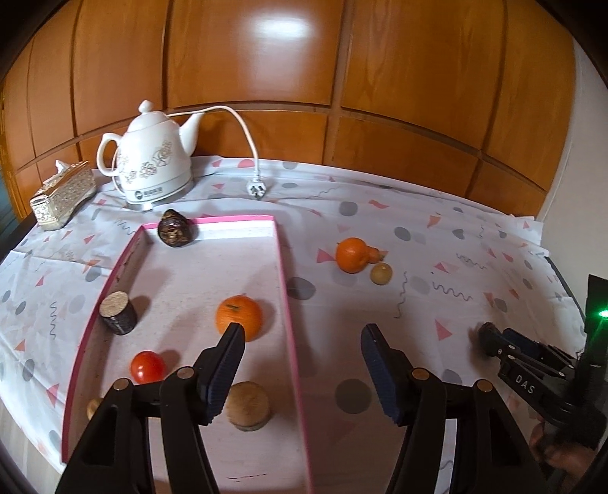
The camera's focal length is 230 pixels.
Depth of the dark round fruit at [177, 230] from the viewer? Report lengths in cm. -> Roughly 25.0cm.
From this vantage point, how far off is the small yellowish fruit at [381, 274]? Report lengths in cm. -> Roughly 25.1cm.
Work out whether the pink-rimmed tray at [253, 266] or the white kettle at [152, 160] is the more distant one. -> The white kettle.
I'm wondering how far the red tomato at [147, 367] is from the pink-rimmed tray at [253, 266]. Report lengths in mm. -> Roughly 155mm.
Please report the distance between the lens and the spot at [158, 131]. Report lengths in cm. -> Roughly 28.8cm.
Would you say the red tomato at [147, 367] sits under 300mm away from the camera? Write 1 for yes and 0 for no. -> 1
